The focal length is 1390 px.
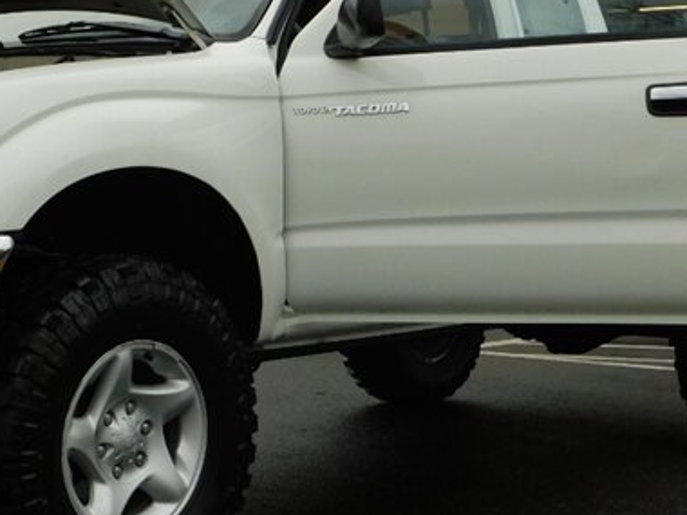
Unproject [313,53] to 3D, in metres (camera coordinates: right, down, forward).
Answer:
(-0.08, -0.58, 3.92)

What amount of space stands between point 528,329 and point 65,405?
6.05 ft

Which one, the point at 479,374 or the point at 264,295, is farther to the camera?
the point at 479,374

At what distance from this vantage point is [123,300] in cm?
333

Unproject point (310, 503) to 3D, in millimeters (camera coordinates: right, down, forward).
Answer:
(-114, 805, 4636)

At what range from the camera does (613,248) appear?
4.10 meters

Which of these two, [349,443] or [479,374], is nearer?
[349,443]

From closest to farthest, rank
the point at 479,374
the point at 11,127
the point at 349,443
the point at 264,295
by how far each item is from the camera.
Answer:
the point at 11,127
the point at 264,295
the point at 349,443
the point at 479,374

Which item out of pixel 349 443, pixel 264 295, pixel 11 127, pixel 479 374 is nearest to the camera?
pixel 11 127

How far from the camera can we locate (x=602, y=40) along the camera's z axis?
13.4ft

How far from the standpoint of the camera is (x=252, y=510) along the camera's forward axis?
14.9 feet

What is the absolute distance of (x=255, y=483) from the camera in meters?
4.90

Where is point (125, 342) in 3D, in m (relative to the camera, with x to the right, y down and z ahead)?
(-0.53, 0.21, 3.36)

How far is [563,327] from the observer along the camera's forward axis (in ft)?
15.1

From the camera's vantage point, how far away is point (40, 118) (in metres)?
3.29

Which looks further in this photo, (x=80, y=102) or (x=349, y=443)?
(x=349, y=443)

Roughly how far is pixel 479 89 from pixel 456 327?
89 cm

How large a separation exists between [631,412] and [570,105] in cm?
250

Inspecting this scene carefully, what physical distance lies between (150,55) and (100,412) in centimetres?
100

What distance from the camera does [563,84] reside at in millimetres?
4015

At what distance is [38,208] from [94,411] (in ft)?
1.69

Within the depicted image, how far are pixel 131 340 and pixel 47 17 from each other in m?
1.34

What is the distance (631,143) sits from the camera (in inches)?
160
